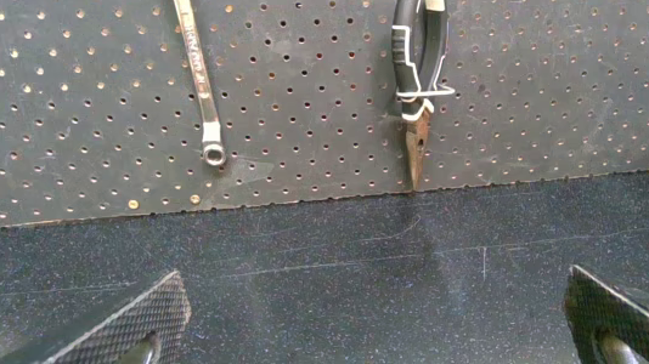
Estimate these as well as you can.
1. Horizontally speaking, is the pegboard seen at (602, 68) right of the tool tip? Format: JSON
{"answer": true}
2. How far forward, along the gripper's axis, is the pegboard from the tips of the jaws? Report lengths in inches. Format: JSON
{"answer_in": 11.3}
